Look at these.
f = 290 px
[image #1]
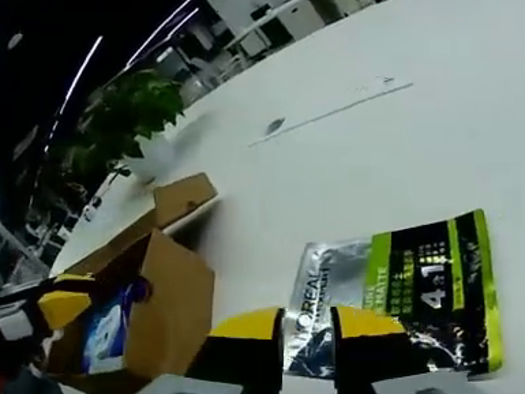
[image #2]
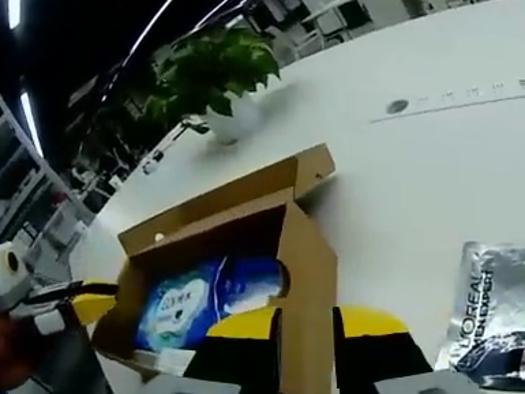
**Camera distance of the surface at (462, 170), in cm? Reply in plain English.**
Estimated at 24.9 cm.

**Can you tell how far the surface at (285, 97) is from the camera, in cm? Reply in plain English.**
80.0 cm.

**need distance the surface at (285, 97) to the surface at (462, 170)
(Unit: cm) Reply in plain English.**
Straight line: 62.8 cm.

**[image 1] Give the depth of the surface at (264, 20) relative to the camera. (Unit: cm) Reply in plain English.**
The camera is 301.3 cm from the surface at (264, 20).

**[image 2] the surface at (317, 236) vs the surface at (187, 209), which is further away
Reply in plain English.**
The surface at (187, 209).

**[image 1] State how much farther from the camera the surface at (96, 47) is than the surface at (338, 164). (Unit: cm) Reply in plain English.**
That's about 385.9 cm.

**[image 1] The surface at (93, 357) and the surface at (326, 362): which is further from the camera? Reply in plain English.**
The surface at (93, 357) is deeper.

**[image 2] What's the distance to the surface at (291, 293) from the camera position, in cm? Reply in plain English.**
Around 19.1 cm.

